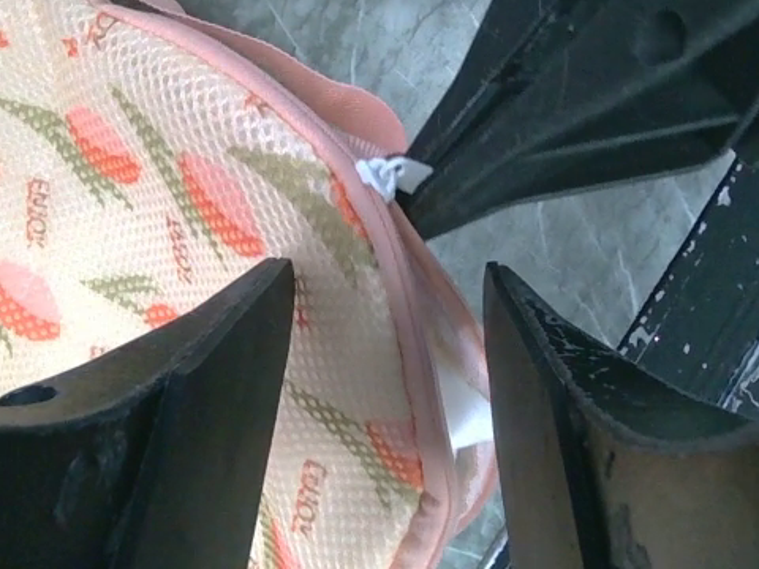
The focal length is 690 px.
In the pointing direction, the distance still to close between the jaws and the laundry bag at (41,154) is 0.049 m.
The side-to-side move that centers the gripper on the laundry bag at (41,154) is 0.101 m to the left.
